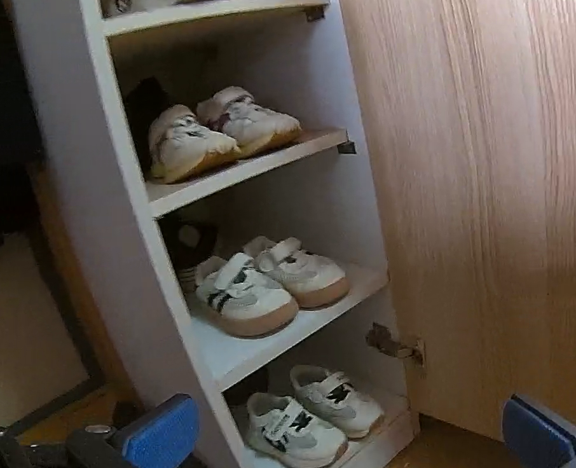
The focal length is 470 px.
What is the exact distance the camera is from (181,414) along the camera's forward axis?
0.401 ft

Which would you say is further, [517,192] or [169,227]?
[169,227]

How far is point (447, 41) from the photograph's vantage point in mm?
403

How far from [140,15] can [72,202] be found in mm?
319

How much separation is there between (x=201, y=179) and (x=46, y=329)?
71.9cm

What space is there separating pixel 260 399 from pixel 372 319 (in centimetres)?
19.1

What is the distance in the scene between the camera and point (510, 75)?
14.59 inches

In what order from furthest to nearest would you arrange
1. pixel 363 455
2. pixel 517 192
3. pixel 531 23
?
pixel 363 455
pixel 517 192
pixel 531 23

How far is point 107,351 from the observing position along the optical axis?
85.3 centimetres

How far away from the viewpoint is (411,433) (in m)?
0.672

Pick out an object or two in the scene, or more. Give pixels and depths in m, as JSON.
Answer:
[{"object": "cabinet door", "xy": [490, 134], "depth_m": 0.410}]

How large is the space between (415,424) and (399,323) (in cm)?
19.3

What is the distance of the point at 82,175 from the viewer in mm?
494

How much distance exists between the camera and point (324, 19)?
1.650ft

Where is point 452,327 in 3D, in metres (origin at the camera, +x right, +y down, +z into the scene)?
(0.195, 0.110, 0.539)

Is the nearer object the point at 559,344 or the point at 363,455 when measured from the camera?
the point at 559,344

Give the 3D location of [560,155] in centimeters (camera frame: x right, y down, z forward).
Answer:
(23.3, -7.4, 36.5)

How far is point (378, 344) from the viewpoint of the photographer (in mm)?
652
